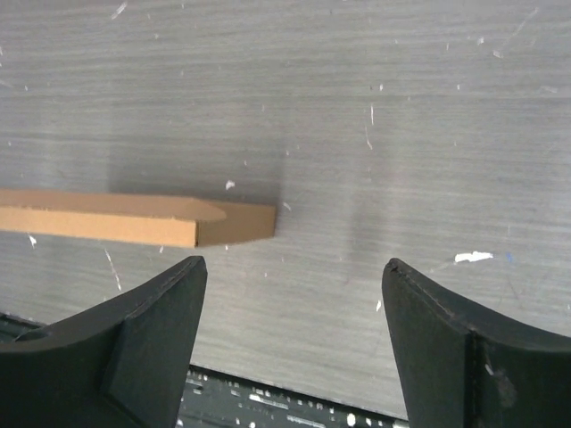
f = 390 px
the spot at <494, 128> observed depth:
0.309 m
the spot at <316, 202> observed depth:
0.361 m
the spot at <242, 236> observed depth:
0.310 m
the spot at <9, 164> observed depth:
0.497 m
the spot at <59, 246> observed depth:
0.469 m
the spot at <26, 100> observed depth:
0.485 m
